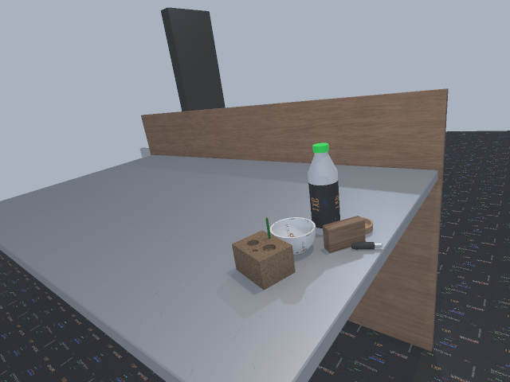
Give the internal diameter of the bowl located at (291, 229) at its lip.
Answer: roughly 7.9 cm
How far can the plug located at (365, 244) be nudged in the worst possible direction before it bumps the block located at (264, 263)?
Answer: roughly 11.9 cm
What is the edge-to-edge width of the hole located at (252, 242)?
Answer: roughly 2.1 cm
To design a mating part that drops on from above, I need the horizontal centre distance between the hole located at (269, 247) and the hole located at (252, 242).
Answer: roughly 3.6 cm
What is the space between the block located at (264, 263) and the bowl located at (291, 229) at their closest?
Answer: roughly 1.0 cm
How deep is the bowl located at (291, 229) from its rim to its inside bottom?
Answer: roughly 4.0 cm
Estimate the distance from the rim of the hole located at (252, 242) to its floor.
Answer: roughly 1.0 cm
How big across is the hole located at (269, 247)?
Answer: roughly 2.3 cm
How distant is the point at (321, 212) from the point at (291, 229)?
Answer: roughly 7.0 cm
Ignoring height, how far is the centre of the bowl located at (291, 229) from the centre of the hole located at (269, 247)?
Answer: roughly 9.2 cm
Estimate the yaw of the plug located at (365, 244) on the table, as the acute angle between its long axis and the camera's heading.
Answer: roughly 76 degrees
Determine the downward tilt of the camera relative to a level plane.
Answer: roughly 19 degrees
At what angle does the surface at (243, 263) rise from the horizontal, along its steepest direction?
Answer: roughly 90 degrees
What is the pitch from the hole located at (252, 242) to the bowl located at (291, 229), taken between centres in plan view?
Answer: roughly 9.3 cm
